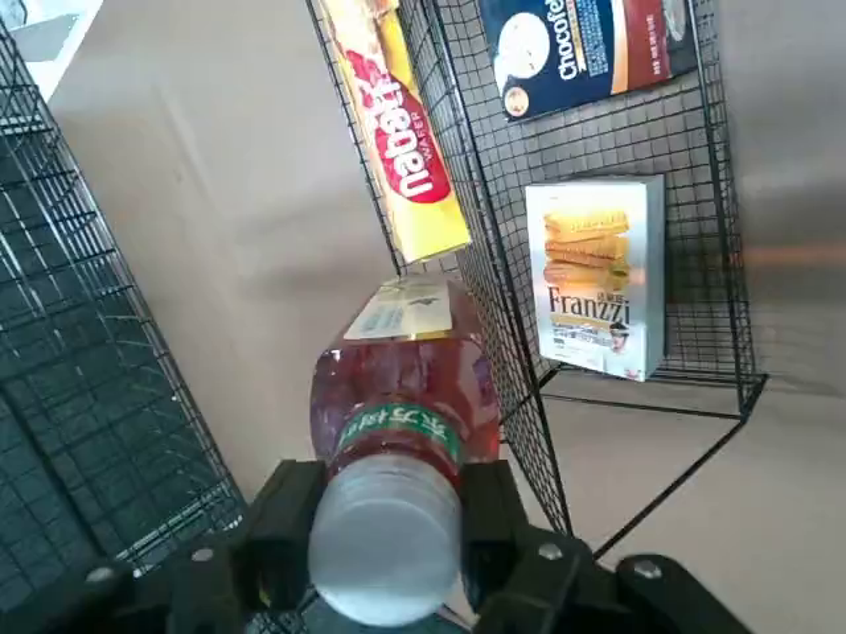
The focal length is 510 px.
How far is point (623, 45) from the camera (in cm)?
30.9
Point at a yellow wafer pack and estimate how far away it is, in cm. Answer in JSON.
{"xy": [393, 120], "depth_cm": 24.7}
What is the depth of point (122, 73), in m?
0.914
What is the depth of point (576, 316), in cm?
42.7
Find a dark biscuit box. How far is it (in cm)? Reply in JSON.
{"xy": [583, 45], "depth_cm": 32.4}
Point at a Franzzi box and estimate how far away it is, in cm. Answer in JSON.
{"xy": [594, 274], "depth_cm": 40.0}
